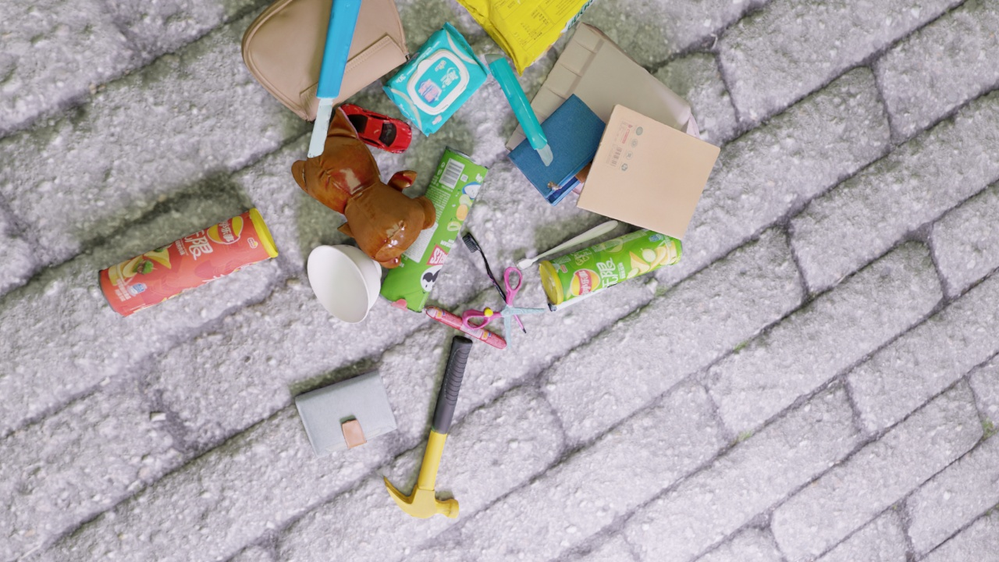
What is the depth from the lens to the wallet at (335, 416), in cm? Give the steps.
Edge pixels: (304, 428), (388, 399)
Physical size across the line of sight ≈ 13.3 cm
Apparent size = √((388 − 304)² + (428 − 399)²) = 89 px
Focal length ≈ 720 px
Depth = focal length × physical size / apparent size = 720 × 13.3 / 89 = 107.6 cm
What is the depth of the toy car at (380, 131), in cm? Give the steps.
Edge pixels: (339, 108), (411, 132)
Physical size across the line of sight ≈ 10.5 cm
Apparent size = √((411 − 339)² + (132 − 108)²) = 76 px
Depth = focal length × physical size / apparent size = 720 × 10.5 / 76 = 99.5 cm
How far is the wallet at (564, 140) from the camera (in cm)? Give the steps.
Edge pixels: (529, 181), (598, 116)
Physical size across the line of sight ≈ 13.5 cm
Apparent size = √((598 − 529)² + (181 − 116)²) = 95 px
Depth = focal length × physical size / apparent size = 720 × 13.5 / 95 = 102.3 cm
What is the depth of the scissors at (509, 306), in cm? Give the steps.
Edge pixels: (520, 269), (462, 329)
Physical size across the line of sight ≈ 12.7 cm
Apparent size = √((520 − 462)² + (329 − 269)²) = 83 px
Depth = focal length × physical size / apparent size = 720 × 12.7 / 83 = 110.2 cm
